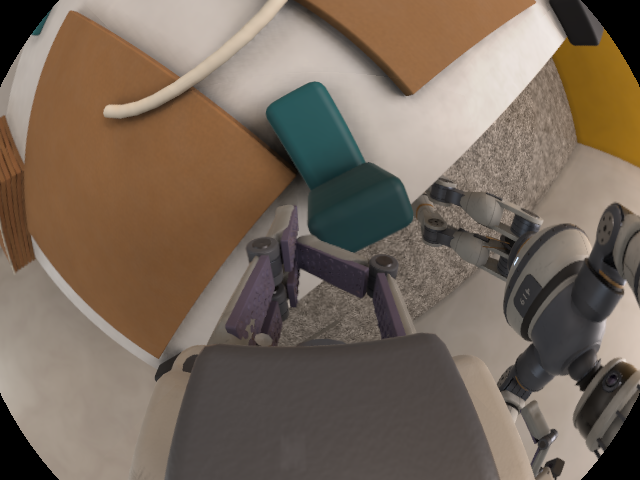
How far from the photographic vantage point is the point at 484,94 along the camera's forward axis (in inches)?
9.13

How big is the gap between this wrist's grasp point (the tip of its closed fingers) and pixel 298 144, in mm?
149

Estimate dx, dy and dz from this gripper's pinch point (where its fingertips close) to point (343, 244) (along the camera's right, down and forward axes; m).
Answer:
(0.023, -0.001, 0.044)

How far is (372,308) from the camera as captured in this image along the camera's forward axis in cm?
150.5

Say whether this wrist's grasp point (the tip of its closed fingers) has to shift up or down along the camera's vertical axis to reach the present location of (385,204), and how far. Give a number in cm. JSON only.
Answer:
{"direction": "up", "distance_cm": 3.2}

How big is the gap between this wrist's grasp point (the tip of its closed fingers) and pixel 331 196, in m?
0.07

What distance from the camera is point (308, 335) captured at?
1628 mm

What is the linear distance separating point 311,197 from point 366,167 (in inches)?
2.58

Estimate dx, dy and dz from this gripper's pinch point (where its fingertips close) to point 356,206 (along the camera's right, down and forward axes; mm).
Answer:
(32, -30, 30)

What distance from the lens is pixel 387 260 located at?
0.10 metres

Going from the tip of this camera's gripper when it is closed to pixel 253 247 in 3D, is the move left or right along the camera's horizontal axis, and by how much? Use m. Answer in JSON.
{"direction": "left", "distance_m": 0.025}

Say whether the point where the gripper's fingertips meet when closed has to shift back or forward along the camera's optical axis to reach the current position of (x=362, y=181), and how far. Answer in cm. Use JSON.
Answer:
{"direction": "forward", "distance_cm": 4.8}

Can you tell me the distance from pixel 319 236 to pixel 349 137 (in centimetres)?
13.3

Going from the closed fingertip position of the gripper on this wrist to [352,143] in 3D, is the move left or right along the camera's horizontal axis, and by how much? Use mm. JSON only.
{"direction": "right", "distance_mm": 42}

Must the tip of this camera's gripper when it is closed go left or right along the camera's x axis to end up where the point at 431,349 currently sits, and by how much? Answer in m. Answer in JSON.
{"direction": "right", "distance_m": 0.016}

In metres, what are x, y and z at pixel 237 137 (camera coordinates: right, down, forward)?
(-0.108, -0.134, 0.243)

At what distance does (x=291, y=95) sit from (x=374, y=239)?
7.12 inches

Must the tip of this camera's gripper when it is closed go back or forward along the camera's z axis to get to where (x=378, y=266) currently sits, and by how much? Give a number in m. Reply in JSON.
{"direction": "back", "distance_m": 0.037}

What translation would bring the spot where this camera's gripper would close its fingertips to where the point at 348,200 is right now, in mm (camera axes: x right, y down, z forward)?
(26, -36, 33)

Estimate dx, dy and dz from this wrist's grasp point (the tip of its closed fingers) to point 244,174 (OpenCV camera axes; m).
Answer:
(-0.099, -0.093, 0.136)
